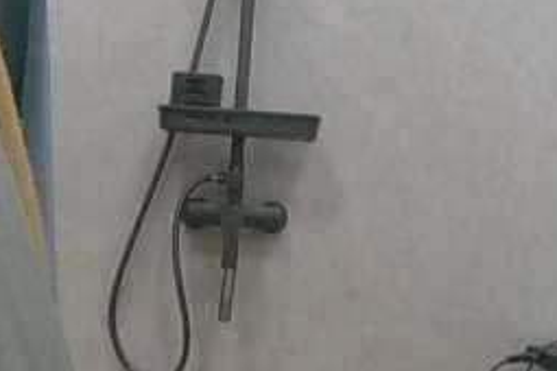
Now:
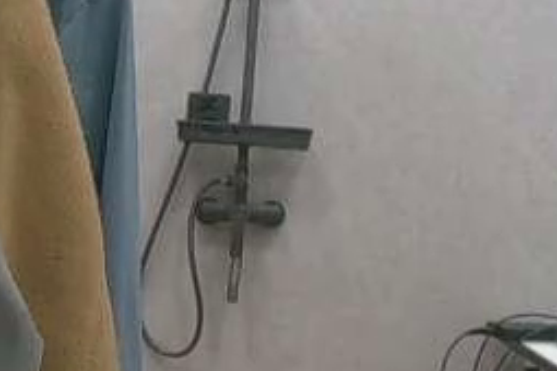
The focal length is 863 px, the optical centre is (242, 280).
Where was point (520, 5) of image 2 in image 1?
out of view
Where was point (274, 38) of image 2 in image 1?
[274, 9]
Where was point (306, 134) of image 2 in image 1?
[312, 122]
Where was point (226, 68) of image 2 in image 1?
[217, 44]
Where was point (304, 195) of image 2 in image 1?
[309, 194]
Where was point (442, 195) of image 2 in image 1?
[471, 194]
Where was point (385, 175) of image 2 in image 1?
[405, 171]
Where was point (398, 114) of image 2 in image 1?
[420, 99]
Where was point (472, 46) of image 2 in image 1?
[508, 19]
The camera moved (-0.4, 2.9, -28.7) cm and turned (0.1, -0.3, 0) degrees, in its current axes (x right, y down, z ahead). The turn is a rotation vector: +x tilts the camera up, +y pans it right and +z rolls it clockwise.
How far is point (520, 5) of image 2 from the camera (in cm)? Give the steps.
Same point in image 1: out of view, so can't triangulate
Depth by eye: about 184.4 cm
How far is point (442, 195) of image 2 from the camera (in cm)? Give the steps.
Same point in image 1: (471, 194)
Lens distortion: small
Without the rotation = (471, 194) rotated by (-0.1, 0.3, 0) degrees = (476, 195)
Disparity in x = 476 - 442 = 34 px
Pixels from centre = 476 - 242 = 234 px
Depth = (focal length * move right - pixels from centre * move ahead) / disparity = (863 * (-0.4) - 234 * (-28.7)) / 34 = (-345.2 - (-6715.8)) / 34 = 6370.6 / 34 = 187.4 cm
